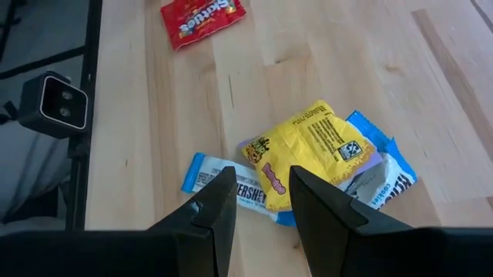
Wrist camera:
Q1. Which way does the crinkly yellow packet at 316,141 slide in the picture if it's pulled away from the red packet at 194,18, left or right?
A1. right

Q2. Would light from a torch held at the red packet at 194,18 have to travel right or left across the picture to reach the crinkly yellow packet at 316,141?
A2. right

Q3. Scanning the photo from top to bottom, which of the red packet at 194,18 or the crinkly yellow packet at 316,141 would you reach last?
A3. the crinkly yellow packet

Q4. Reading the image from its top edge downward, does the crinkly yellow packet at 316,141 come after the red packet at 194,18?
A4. yes

